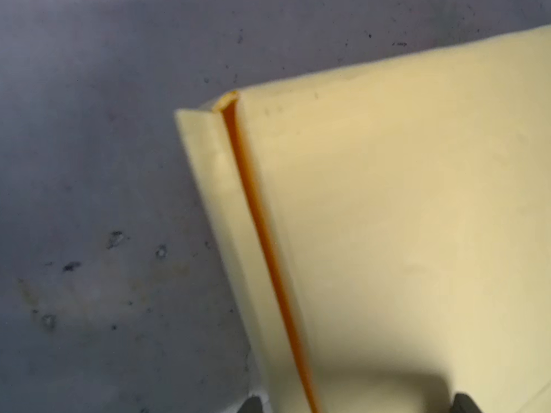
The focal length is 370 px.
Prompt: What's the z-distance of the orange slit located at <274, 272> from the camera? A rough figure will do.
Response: About 74 mm

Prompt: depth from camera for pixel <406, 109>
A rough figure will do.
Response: About 80 mm

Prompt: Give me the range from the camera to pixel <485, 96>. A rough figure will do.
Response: About 88 mm

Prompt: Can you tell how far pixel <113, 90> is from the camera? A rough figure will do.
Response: About 106 mm

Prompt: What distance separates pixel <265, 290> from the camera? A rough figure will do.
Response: About 75 mm

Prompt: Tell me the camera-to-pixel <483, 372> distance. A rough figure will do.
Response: About 95 mm

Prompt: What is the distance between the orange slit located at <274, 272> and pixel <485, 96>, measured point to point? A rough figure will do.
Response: About 68 mm

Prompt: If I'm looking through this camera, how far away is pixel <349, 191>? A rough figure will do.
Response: About 77 mm

